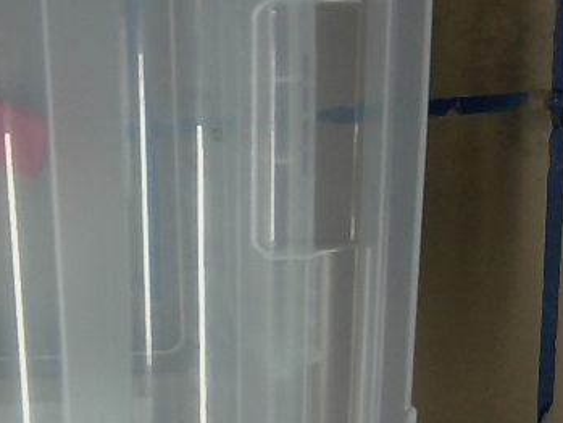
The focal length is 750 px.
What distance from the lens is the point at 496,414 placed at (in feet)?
1.558

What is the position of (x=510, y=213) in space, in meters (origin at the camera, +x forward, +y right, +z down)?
(0.446, 0.131, 0.001)

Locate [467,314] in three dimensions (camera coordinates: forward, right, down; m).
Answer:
(0.457, 0.110, 0.061)

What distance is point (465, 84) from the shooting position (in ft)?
1.394

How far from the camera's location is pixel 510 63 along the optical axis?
1.396 feet

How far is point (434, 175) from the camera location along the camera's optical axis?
435 millimetres

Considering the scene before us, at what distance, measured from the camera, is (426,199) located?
0.438 m

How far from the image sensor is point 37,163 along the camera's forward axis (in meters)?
0.358

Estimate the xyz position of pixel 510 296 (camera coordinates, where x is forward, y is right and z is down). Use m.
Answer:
(0.458, 0.135, 0.050)

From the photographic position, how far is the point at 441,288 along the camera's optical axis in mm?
451

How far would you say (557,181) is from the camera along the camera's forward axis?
17.51 inches

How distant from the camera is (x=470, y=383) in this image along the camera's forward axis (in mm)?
468
